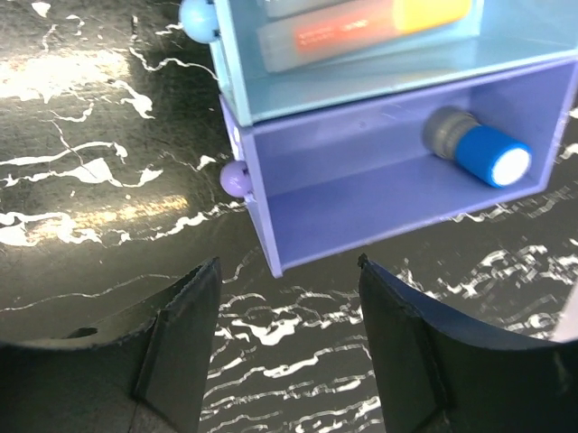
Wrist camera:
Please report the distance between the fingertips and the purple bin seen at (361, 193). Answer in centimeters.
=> Approx. 9.4 centimeters
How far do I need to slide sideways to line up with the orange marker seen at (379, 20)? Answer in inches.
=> Right by 1.9 inches
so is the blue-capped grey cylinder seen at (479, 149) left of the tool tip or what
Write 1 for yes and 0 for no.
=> 0
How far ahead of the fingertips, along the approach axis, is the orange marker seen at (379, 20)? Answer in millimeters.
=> Approx. 117 millimeters
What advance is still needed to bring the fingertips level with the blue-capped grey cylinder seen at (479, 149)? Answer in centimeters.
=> Approx. 7.9 centimeters
